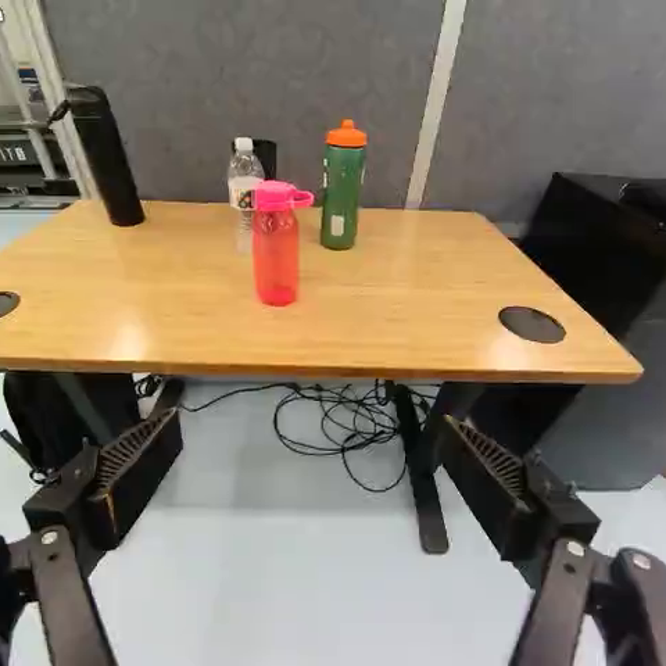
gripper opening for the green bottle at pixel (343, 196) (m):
0.07
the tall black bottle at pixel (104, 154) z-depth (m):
0.64
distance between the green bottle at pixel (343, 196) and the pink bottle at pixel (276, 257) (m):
0.23
